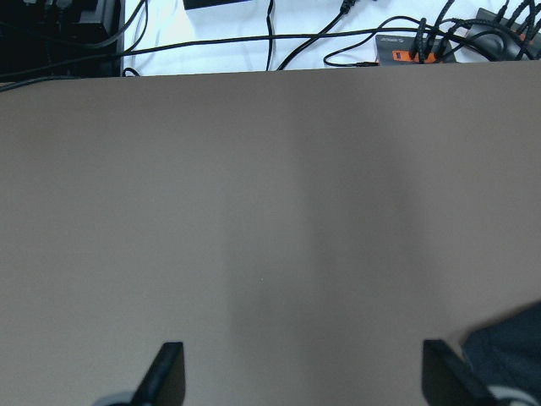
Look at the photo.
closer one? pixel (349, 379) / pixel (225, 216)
pixel (349, 379)
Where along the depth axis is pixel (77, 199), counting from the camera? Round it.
35 cm
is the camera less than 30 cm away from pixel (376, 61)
no
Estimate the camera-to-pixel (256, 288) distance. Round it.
32 cm
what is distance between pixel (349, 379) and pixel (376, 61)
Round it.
38 cm
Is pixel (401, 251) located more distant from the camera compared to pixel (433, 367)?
yes
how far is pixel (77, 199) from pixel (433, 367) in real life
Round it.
33 cm
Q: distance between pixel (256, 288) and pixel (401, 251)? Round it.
13 cm
